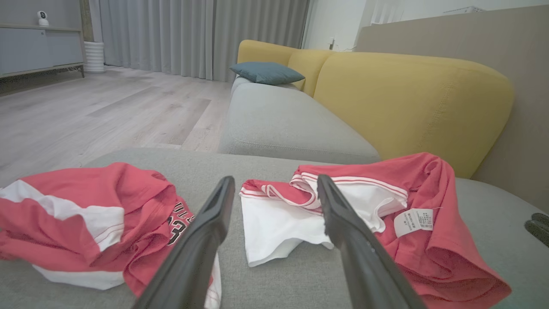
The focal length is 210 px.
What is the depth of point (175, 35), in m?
3.10
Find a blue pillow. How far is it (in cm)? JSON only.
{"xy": [266, 72], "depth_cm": 162.5}
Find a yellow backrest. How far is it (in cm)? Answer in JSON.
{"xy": [407, 94], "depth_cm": 70.6}
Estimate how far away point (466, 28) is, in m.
0.82
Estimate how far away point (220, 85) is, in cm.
308.8
